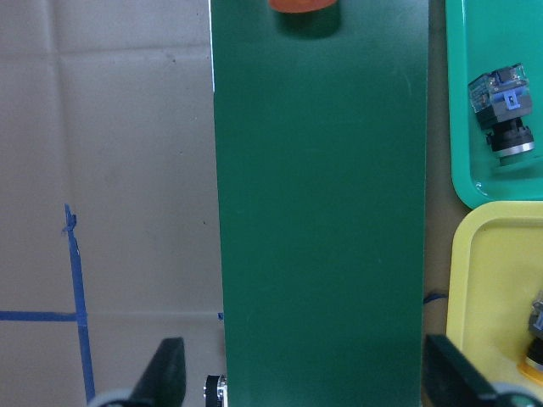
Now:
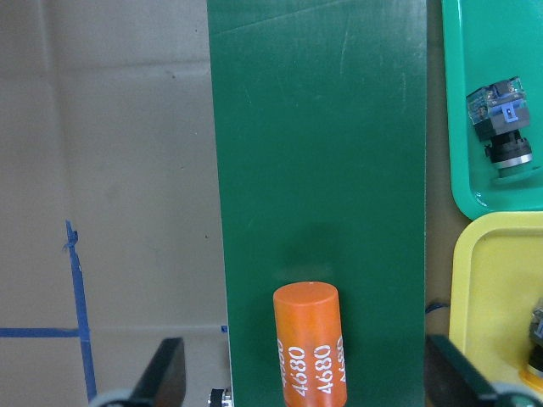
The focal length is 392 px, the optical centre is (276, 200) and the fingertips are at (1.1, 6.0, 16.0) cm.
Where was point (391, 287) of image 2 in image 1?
[389, 282]
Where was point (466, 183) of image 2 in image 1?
[466, 172]
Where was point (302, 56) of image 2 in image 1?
[303, 49]
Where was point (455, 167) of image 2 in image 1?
[455, 155]
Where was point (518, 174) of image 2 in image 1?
[519, 162]
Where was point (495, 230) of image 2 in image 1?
[496, 219]
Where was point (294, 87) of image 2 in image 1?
[295, 81]
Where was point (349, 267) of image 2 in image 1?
[345, 259]
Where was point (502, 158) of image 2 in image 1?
[504, 146]
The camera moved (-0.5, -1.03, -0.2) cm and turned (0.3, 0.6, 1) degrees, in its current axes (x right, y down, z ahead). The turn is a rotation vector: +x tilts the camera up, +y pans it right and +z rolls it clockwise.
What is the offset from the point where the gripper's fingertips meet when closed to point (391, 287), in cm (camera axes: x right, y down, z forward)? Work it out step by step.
In image 1: (389, 282)
Lens distortion: small
Without the rotation = (389, 282) rotated by (-0.3, -0.6, -1) degrees = (386, 282)
Shift in x = 386 − 391 = -5 px, too small to triangulate
Estimated depth ≈ 28.8 cm
Right of the camera = (x − centre x) × depth / focal length = (391 − 276) × 28.8 / 392 = 8.4 cm
Down from the camera = (y − centre y) × depth / focal length = (287 − 200) × 28.8 / 392 = 6.4 cm
Offset = (right, down, depth) − fingertips = (8.4, 6.4, 28.8) − (1.1, 6.0, 16.0) = (7.3, 0.4, 12.8) cm
Between the fingers? no
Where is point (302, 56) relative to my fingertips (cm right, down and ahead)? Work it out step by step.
In image 1: (303, 49)
Lens distortion: small
Without the rotation = (303, 49) rotated by (-0.3, -0.6, -1) degrees = (296, 51)
Shift in x = 296 − 302 = -6 px, too small to triangulate
Estimated depth ≈ 27.1 cm
Right of the camera = (x − centre x) × depth / focal length = (302 − 276) × 27.1 / 392 = 1.8 cm
Down from the camera = (y − centre y) × depth / focal length = (56 − 200) × 27.1 / 392 = -10.0 cm
Offset = (right, down, depth) − fingertips = (1.8, -10.0, 27.1) − (1.1, 6.0, 16.0) = (0.7, -16.0, 11.1) cm
Between the fingers? no
